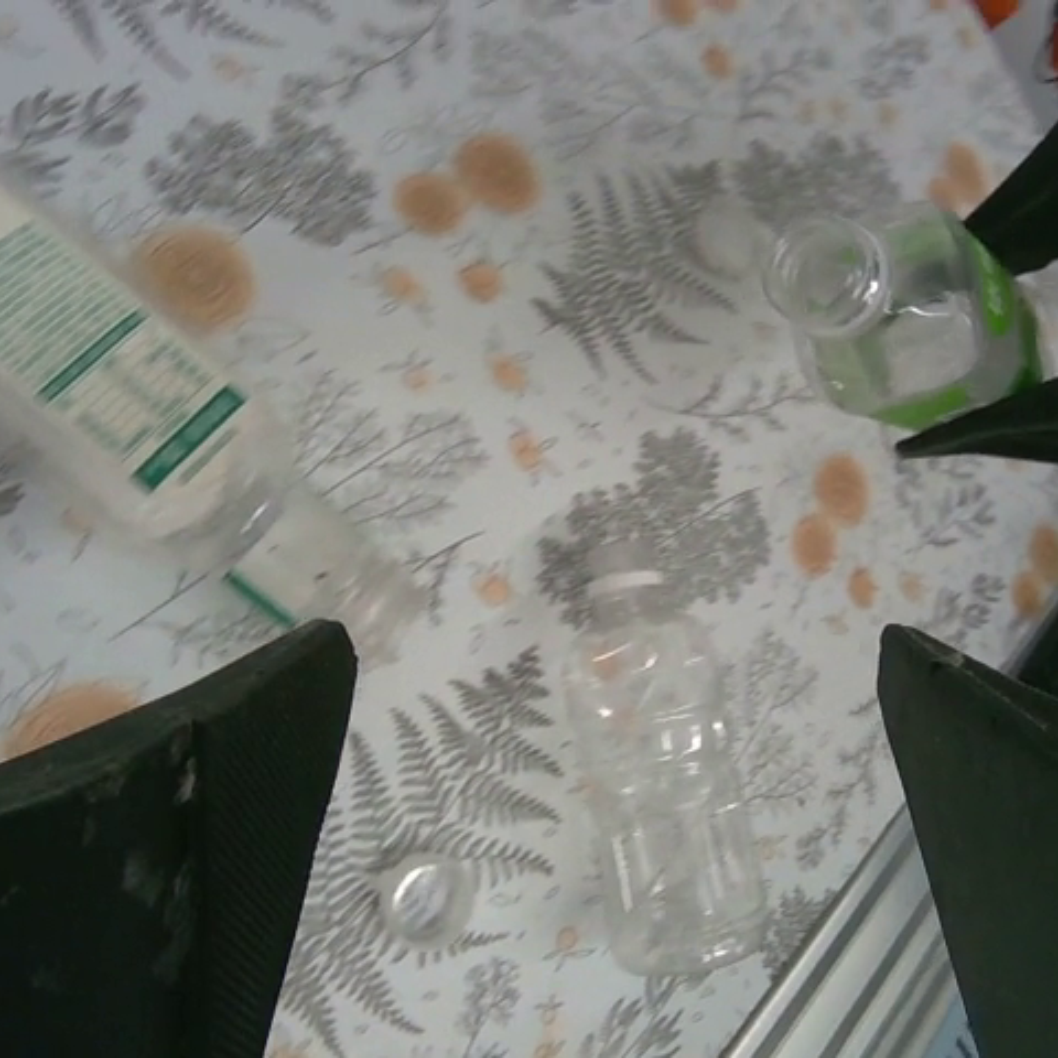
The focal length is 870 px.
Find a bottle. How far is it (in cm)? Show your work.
Location: (684, 887)
Edges: (619, 542), (697, 971)
Apparent size = sqrt((697 - 619)^2 + (971 - 542)^2) = 436 px
Physical size ≈ 17.8 cm
Distance from the camera = focal length * physical size / apparent size = 870 * 17.8 / 436 = 35.5 cm
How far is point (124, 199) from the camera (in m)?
0.311
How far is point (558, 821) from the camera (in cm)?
35.0
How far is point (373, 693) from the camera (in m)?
0.323
